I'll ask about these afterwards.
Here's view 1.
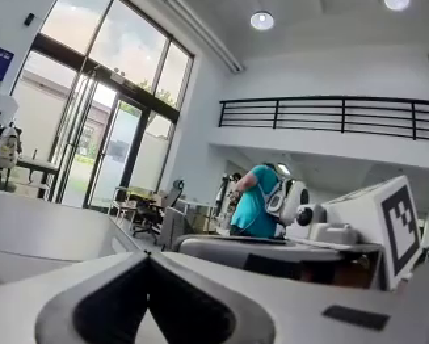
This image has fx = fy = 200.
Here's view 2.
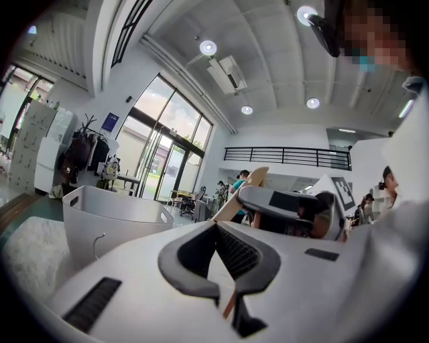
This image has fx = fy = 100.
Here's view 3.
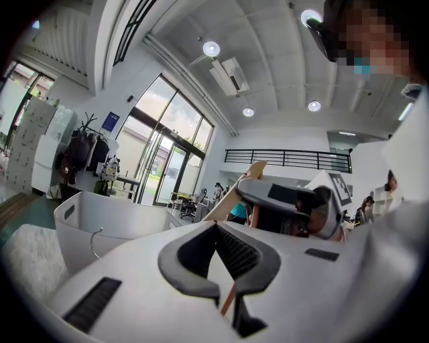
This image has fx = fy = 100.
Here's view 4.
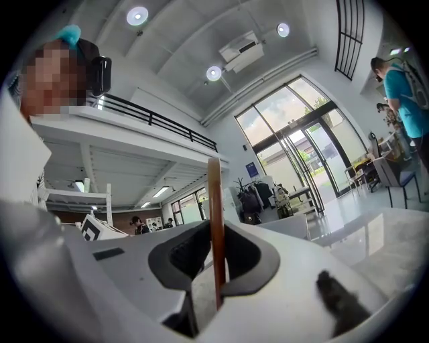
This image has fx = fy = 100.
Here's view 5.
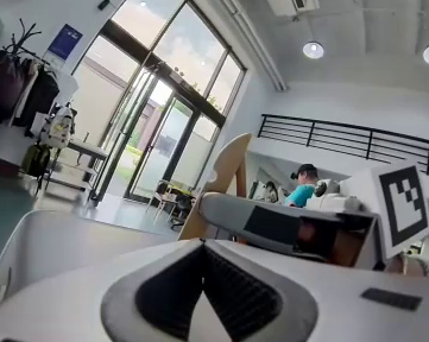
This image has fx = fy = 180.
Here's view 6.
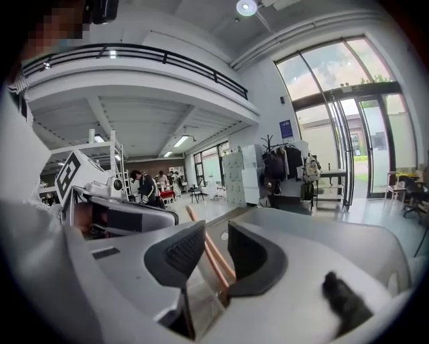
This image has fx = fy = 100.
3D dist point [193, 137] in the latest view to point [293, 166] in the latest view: 3.2 m.
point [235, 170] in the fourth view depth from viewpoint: 3.5 m.
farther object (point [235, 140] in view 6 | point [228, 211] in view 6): Point [235, 140] in view 6.
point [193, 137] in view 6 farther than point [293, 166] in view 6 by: 1.4 m.
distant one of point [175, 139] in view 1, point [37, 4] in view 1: Point [175, 139] in view 1.
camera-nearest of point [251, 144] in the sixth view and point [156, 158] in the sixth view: Point [251, 144] in the sixth view.
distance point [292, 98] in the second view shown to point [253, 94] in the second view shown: 2.0 m.
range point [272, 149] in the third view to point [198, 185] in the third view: 3.9 m.
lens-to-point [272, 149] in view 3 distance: 4.4 m.
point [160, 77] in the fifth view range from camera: 3.0 m.
